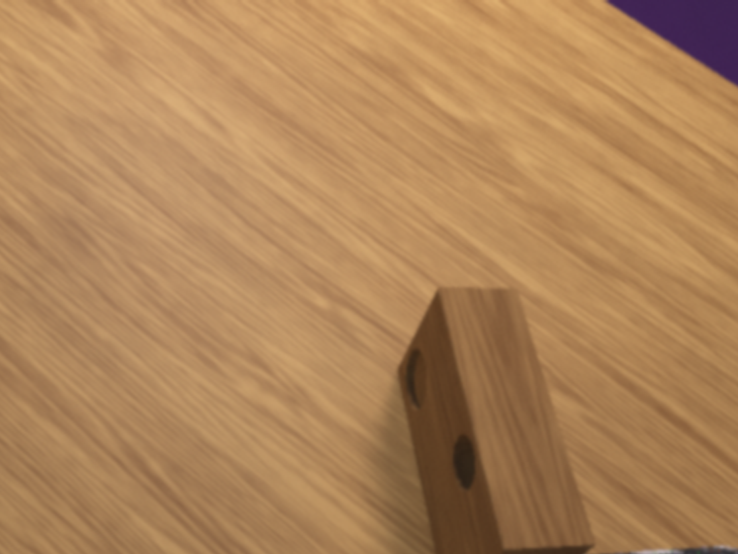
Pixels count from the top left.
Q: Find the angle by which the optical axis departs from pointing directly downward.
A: 42 degrees
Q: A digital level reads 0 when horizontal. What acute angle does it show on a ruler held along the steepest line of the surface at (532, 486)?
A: 0 degrees
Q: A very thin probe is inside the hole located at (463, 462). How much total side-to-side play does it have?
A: 1 inch
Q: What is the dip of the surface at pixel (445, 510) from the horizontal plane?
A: 90 degrees
